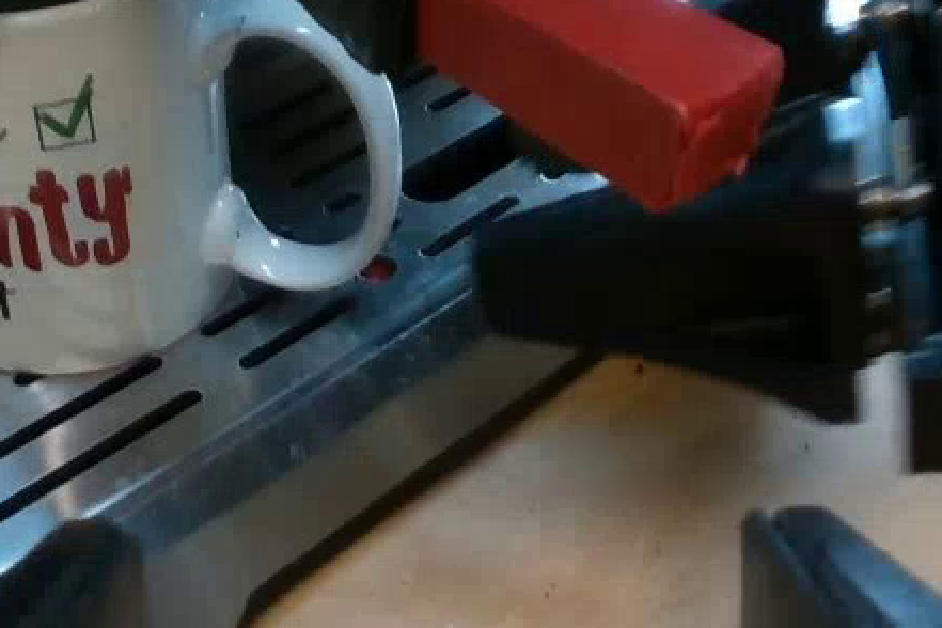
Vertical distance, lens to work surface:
275 millimetres
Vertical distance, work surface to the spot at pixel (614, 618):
0 millimetres
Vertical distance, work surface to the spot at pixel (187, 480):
54 millimetres
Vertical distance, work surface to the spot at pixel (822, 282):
134 millimetres
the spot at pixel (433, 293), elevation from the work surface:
55 millimetres
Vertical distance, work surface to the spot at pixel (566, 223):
125 millimetres
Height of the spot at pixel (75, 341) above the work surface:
67 millimetres
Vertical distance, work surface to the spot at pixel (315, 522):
28 millimetres
